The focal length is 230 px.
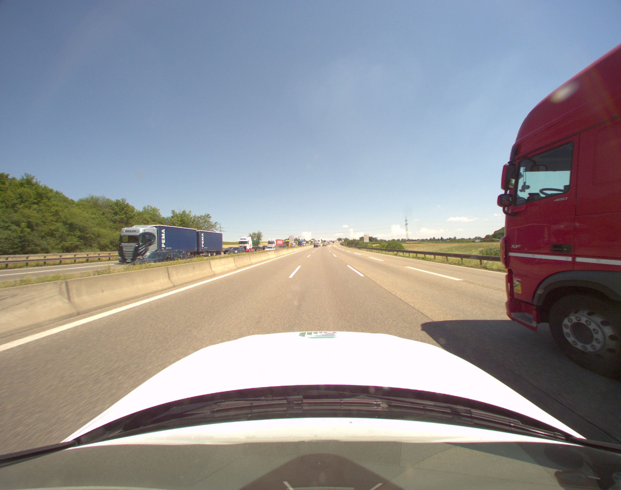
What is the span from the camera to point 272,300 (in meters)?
6.49

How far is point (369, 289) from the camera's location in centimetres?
784

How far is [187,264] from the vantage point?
1024 cm

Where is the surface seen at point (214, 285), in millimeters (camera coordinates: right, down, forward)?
(-3931, 1628, 9130)

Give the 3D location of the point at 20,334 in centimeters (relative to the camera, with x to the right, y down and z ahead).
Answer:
(-532, 162, 420)

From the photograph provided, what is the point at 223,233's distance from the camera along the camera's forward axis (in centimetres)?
4192

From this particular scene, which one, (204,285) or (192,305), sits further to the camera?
(204,285)

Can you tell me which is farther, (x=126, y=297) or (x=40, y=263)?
(x=40, y=263)

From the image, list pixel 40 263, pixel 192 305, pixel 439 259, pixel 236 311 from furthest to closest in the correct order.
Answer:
pixel 40 263
pixel 439 259
pixel 192 305
pixel 236 311

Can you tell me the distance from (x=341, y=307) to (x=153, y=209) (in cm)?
8007

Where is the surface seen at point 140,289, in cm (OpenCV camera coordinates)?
(-549, 142, 731)

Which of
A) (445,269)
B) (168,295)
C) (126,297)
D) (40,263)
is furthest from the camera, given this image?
(40,263)

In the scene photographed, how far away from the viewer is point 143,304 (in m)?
6.24

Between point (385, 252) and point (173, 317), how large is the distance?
3475 centimetres

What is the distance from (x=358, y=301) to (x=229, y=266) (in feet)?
35.0

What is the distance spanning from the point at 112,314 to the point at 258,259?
16.4m

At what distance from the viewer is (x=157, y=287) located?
7.97 metres

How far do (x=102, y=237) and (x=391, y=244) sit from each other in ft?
171

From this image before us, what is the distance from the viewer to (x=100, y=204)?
51563mm

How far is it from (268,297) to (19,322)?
15.8 ft

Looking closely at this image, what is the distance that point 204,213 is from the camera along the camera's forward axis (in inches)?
2845

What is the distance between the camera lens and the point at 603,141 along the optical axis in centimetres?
296

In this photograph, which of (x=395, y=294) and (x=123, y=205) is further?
(x=123, y=205)
